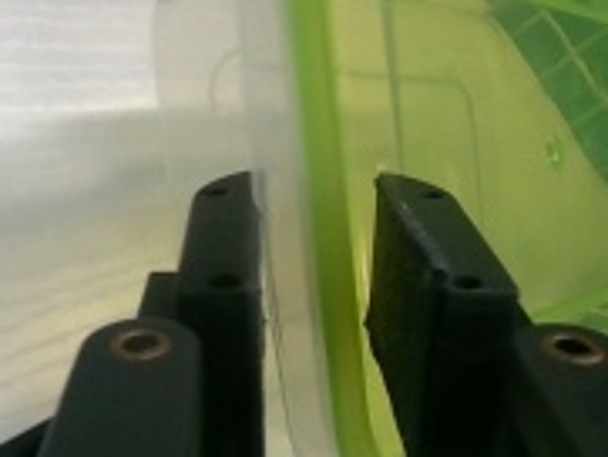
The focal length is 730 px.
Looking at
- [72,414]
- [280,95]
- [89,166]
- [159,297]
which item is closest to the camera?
[72,414]

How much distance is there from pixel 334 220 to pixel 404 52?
0.300 ft

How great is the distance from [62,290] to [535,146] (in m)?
0.24

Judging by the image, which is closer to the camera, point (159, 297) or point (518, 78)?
point (159, 297)

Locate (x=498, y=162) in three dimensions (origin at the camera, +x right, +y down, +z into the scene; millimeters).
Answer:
(55, -18, 209)

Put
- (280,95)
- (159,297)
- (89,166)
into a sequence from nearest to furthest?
(159,297) → (280,95) → (89,166)

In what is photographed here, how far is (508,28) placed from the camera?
0.21m

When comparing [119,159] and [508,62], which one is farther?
[119,159]

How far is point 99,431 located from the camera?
2.34 inches

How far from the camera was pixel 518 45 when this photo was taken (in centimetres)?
20.8

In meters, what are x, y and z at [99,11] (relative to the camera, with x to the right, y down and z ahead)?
(-0.125, -0.131, 0.441)

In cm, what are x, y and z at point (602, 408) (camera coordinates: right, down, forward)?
(2.6, 1.6, 6.5)

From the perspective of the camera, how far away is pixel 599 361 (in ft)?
0.24

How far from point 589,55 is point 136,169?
26.5 centimetres

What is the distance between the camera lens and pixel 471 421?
0.09 m

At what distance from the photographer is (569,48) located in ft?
0.71

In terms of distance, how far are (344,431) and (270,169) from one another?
0.137 ft

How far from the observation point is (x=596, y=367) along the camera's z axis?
72 mm

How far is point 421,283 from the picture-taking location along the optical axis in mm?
87

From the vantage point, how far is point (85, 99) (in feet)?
1.34

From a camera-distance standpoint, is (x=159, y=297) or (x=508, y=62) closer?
(x=159, y=297)

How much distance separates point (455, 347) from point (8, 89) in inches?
13.80

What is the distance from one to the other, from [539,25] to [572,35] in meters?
0.01
